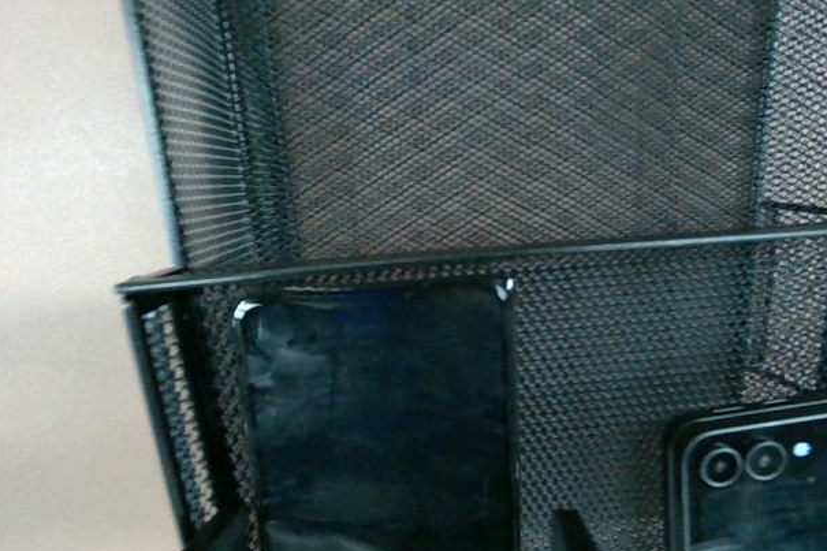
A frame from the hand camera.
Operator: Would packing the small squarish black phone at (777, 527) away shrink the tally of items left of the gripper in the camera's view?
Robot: no
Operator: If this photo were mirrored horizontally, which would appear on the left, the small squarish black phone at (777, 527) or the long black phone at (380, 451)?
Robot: the small squarish black phone
